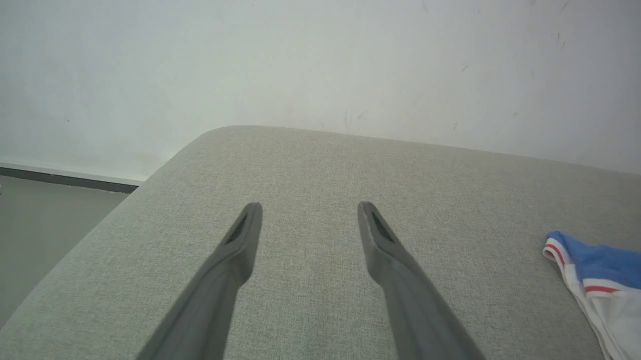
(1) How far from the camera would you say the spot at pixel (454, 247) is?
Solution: About 9.5in.
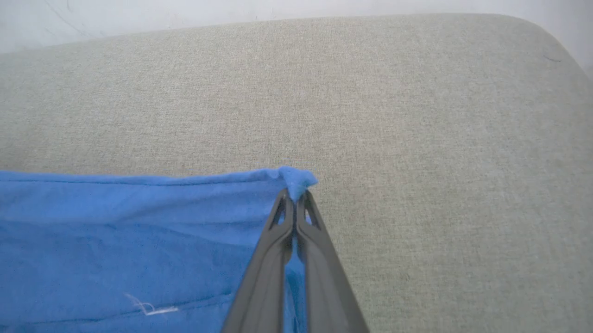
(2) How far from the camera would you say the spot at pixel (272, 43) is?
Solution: About 10.9in.
